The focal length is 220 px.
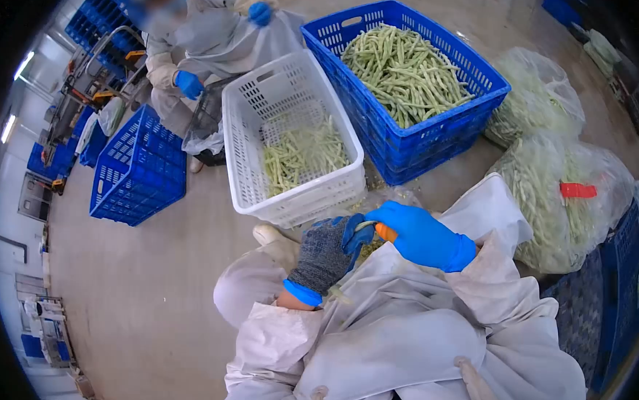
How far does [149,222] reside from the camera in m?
1.14

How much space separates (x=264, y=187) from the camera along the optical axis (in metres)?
0.92

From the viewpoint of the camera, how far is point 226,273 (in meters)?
0.47

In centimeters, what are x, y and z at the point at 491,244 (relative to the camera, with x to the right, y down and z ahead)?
(21.4, 5.2, 21.5)

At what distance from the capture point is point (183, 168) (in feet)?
3.94

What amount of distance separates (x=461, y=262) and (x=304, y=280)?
0.21 metres

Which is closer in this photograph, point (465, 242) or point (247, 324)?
point (465, 242)

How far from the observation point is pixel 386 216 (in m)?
0.29

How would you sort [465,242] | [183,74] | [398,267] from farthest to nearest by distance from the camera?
[183,74] > [398,267] > [465,242]

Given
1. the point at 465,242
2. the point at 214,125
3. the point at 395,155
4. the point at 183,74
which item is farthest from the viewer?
the point at 214,125

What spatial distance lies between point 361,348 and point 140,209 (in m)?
1.38

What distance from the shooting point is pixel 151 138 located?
0.99m

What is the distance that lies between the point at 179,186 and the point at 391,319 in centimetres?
128.4

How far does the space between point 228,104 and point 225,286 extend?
70.7 cm

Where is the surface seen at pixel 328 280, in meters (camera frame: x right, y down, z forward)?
(0.012, 0.110, 0.292)

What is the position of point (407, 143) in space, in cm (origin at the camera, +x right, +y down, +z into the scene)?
(22.8, -15.0, 54.2)

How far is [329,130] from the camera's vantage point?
35.66 inches

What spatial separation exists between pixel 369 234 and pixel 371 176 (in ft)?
2.00

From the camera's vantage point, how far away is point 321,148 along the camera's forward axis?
0.93 meters

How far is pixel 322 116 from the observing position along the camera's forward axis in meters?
1.04

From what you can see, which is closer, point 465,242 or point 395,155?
point 465,242

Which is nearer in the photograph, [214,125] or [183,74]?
[183,74]

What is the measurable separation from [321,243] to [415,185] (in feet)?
2.22
